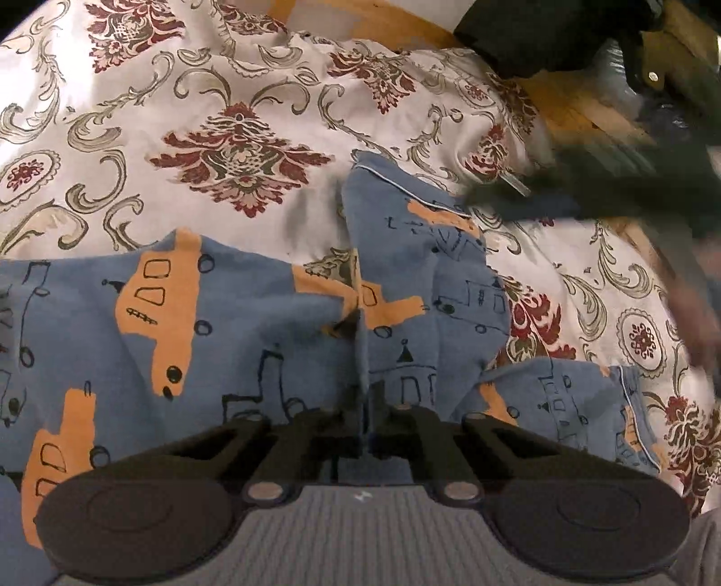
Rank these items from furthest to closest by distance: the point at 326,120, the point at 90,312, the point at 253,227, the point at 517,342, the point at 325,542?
the point at 326,120 → the point at 517,342 → the point at 253,227 → the point at 90,312 → the point at 325,542

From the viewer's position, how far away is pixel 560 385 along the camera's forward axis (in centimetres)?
24.0

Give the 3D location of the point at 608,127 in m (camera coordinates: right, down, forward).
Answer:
(0.478, -0.365, 0.444)

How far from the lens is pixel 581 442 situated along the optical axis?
0.209 m

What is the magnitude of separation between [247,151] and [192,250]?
155 mm

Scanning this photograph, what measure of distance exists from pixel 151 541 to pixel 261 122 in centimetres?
38.7

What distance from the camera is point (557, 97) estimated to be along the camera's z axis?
521mm

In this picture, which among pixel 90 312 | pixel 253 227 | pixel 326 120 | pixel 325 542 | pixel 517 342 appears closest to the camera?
pixel 325 542

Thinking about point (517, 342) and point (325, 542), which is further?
point (517, 342)

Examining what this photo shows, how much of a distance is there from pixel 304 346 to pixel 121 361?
0.091m

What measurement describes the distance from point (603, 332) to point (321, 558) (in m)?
0.388

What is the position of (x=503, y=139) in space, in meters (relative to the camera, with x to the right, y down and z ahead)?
(0.220, -0.275, 0.445)

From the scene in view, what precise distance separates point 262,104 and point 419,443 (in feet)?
1.290

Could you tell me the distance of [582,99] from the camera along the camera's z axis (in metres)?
0.474

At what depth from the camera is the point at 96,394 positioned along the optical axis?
0.362 ft

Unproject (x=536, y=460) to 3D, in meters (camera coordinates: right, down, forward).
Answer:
(0.040, 0.034, 0.064)

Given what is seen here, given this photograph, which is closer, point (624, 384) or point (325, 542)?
point (325, 542)

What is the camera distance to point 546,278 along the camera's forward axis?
1.019 ft

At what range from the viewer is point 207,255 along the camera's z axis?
168mm

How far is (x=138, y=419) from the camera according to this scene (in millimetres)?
116

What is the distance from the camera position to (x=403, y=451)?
91 millimetres

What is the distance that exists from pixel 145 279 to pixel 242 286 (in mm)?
54
